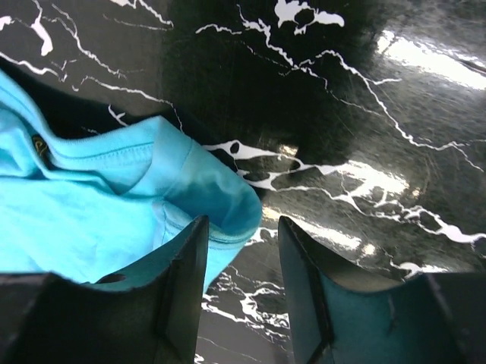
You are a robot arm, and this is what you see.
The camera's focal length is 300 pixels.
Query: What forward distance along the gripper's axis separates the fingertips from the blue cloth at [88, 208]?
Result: Close to 33 millimetres.
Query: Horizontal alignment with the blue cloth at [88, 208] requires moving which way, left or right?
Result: The answer is left.
